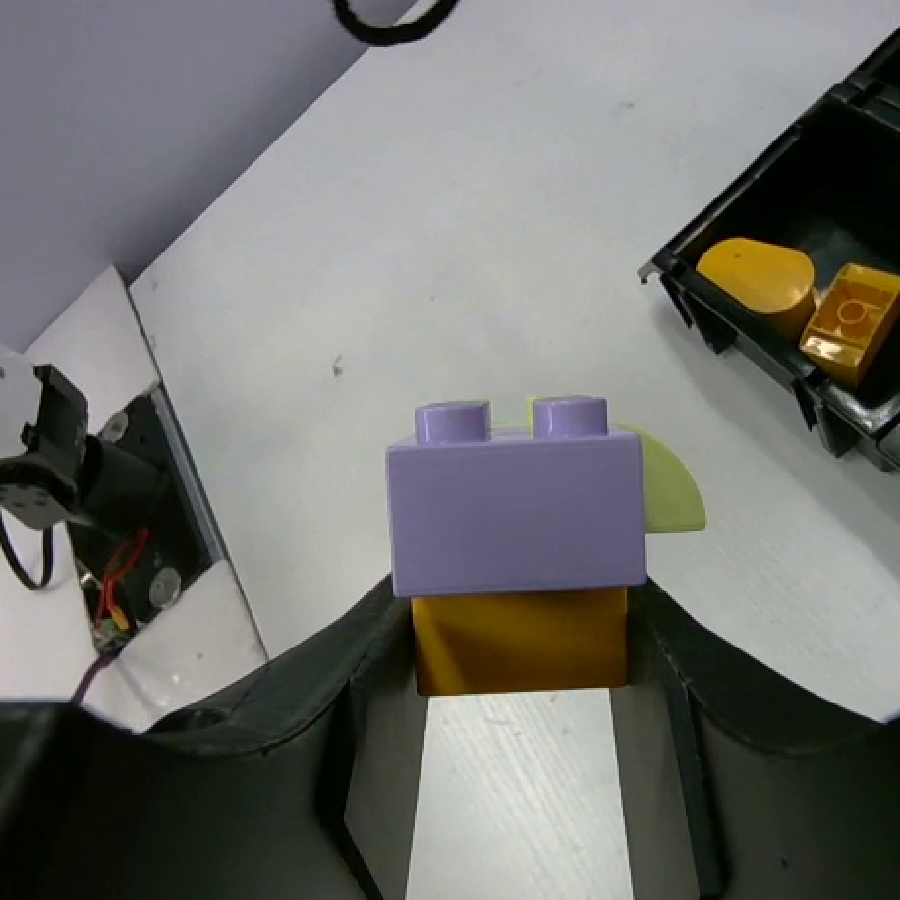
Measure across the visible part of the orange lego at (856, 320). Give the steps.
Actual size ≈ 3.5 cm
Opposite edges: (822, 301), (886, 337)
Size in the image = √((886 − 822)² + (337 − 301)²) = 73 px
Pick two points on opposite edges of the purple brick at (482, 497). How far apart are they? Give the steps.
Actual size ≈ 3.2 cm
Opposite edges: (390, 502), (641, 489)
Size in the image = √((641 − 390)² + (502 − 489)²) = 251 px
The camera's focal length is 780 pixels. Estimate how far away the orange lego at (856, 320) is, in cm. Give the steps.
Distance from the camera = focal length × actual size / size in the image = 780 × 3.5 / 73 = 37.4 cm
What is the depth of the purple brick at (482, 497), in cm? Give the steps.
Distance from the camera = focal length × actual size / size in the image = 780 × 3.2 / 251 = 9.9 cm
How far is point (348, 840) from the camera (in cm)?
7.7
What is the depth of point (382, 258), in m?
0.582
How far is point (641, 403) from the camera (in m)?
0.437
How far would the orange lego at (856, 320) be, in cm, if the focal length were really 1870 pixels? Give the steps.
Distance from the camera = focal length × actual size / size in the image = 1870 × 3.5 / 73 = 89.7 cm
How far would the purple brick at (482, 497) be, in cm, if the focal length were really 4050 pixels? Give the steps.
Distance from the camera = focal length × actual size / size in the image = 4050 × 3.2 / 251 = 51.6 cm
